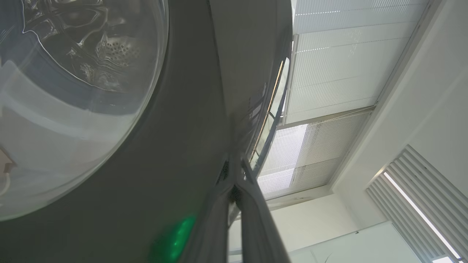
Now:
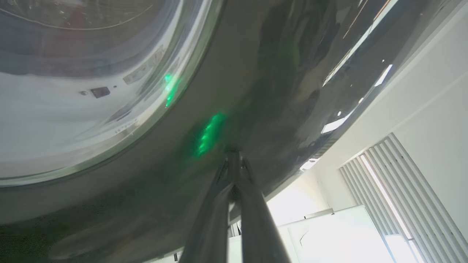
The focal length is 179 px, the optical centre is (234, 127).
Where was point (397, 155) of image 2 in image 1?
[419, 166]
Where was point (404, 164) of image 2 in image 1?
[428, 175]
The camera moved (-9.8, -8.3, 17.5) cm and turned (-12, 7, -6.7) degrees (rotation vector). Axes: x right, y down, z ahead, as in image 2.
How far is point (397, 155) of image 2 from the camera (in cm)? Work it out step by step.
Same point in image 1: (419, 166)
Lens distortion: too large to triangulate
Depth ≈ 174.2 cm
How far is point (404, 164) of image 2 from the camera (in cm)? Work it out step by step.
Same point in image 1: (428, 175)
Lens distortion: too large to triangulate
Depth ≈ 168.4 cm
